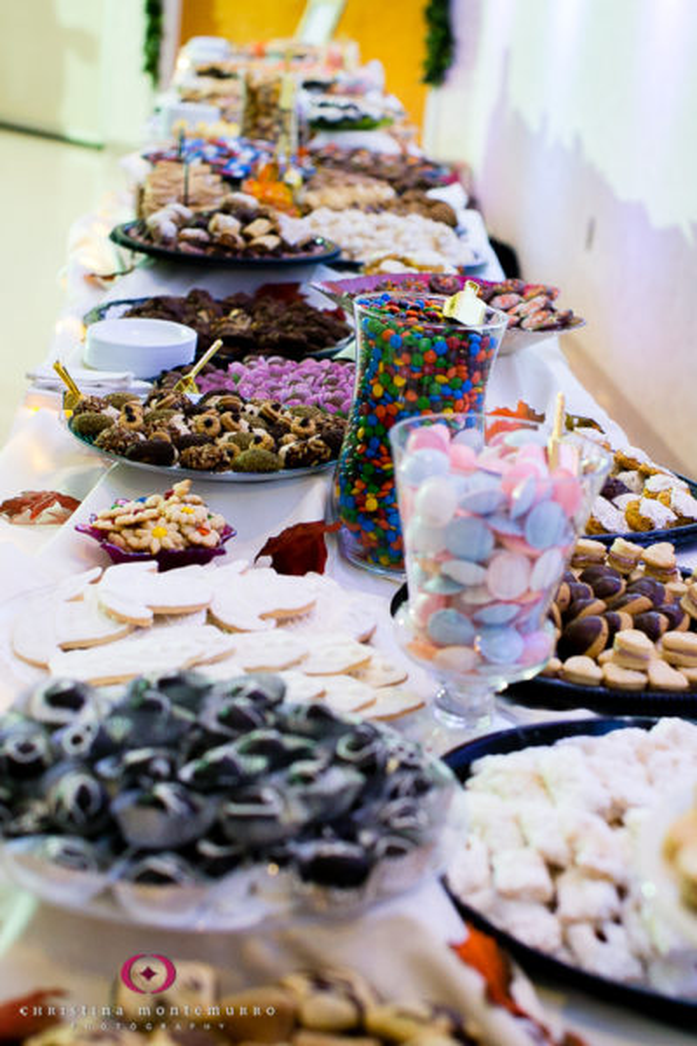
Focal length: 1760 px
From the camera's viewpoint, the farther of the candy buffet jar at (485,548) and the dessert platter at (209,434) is the dessert platter.
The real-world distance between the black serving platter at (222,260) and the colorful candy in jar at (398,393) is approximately 103 cm.
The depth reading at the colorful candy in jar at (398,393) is 175 cm.
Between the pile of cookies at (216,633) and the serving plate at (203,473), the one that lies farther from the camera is the serving plate.
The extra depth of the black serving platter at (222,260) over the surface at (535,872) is 140 cm.
